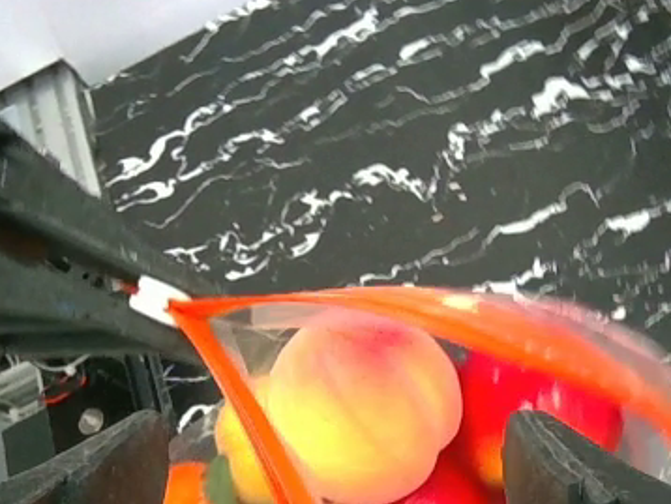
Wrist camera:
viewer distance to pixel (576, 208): 509 mm.
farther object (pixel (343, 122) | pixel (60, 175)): Pixel (343, 122).
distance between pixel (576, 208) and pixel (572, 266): 45 mm.
